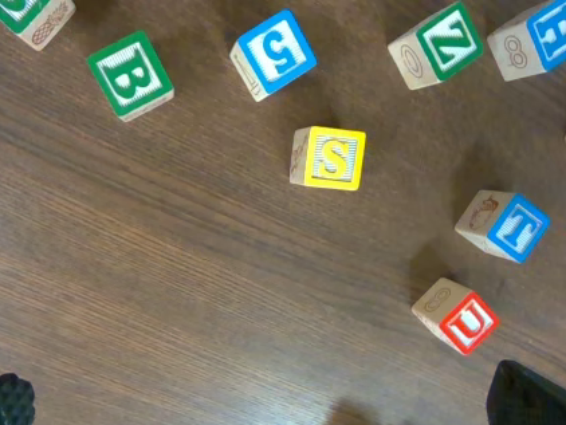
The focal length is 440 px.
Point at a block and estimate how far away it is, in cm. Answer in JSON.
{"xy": [271, 55], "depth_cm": 21.0}
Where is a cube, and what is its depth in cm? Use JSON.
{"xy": [439, 47], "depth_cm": 22.2}
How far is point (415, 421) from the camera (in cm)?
29.9
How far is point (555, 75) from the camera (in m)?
0.268
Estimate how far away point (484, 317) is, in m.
0.256
